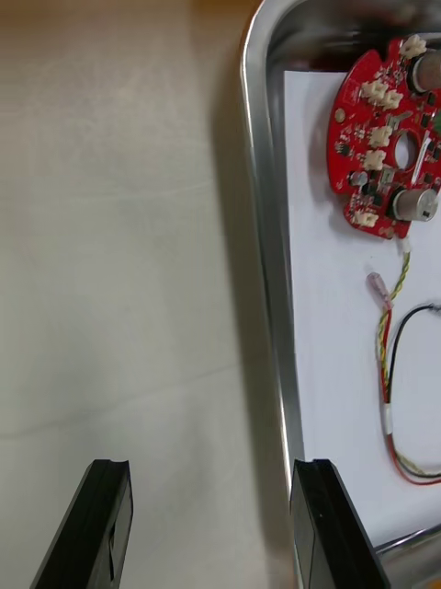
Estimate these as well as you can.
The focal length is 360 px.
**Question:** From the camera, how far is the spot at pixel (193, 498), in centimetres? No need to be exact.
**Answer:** About 20 centimetres.

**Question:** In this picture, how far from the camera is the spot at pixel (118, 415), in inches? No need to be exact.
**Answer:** That's 7 inches.

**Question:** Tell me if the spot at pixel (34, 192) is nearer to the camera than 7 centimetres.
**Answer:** No

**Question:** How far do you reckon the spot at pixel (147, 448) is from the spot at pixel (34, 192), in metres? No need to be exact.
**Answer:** Approximately 0.13 metres.

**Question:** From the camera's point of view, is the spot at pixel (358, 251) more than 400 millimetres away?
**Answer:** No

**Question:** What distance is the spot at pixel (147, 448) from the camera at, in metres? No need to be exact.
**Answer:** The spot at pixel (147, 448) sits about 0.19 metres away.

